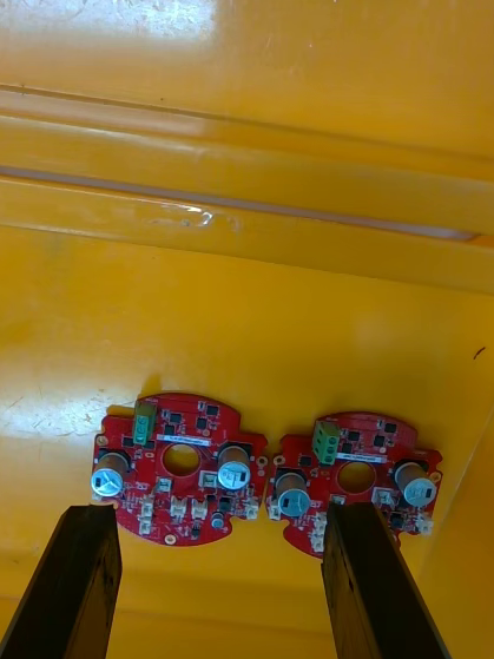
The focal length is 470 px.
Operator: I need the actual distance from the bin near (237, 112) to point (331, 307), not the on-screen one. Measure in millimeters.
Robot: 95 mm
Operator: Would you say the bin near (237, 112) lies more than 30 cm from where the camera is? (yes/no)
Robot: no
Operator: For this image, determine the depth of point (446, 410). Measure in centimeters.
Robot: 24.3 cm
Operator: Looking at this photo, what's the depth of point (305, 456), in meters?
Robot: 0.246 m
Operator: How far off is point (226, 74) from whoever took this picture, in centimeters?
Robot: 17.4 cm
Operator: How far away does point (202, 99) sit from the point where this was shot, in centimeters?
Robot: 17.8 cm
